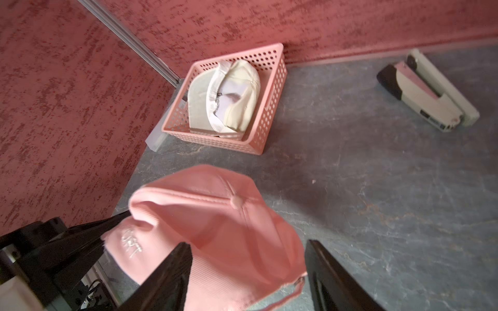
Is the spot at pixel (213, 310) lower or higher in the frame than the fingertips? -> The spot at pixel (213, 310) is lower in the frame.
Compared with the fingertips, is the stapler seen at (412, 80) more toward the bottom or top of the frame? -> The stapler seen at (412, 80) is nearer the top of the frame than the fingertips.
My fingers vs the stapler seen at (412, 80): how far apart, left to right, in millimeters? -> Probably 286 mm right.
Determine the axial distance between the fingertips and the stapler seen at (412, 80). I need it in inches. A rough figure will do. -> Approx. 10 in.
